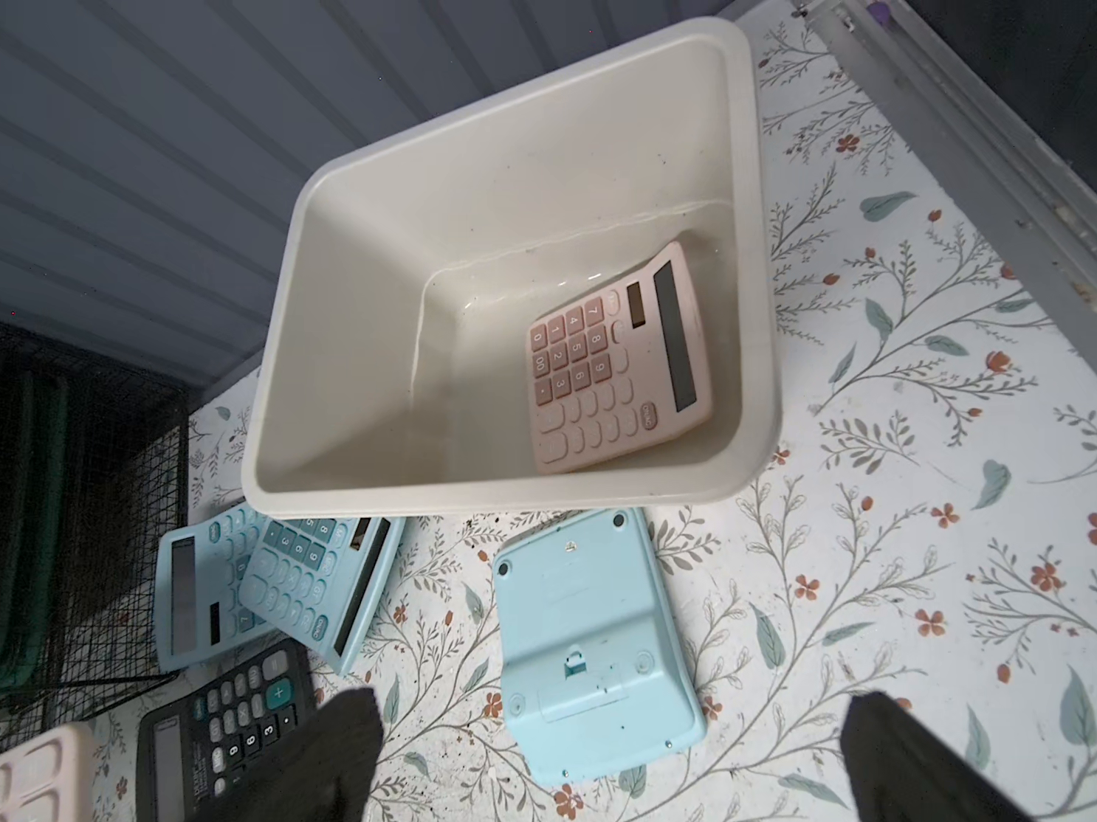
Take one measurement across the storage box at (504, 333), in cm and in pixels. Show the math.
Physical span ≈ 21.4 cm
Opposite edges: (492, 96), (514, 508)
Span in pixels = √((514 - 492)² + (508 - 96)²) = 413 px
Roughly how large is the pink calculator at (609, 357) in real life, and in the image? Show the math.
Physical span ≈ 11.8 cm
Opposite edges: (591, 292), (636, 449)
Span in pixels = √((636 - 591)² + (449 - 292)²) = 163 px
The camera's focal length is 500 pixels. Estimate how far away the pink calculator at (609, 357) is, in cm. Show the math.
Distance = focal length · physical span / span in pixels = 500 · 11.8 / 163 = 36.2 cm
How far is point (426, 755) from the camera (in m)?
0.364
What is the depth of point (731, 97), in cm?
22.1
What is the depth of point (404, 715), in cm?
37.9
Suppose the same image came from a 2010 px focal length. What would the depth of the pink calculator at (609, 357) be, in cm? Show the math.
Distance = focal length · physical span / span in pixels = 2010 · 11.8 / 163 = 145.5 cm
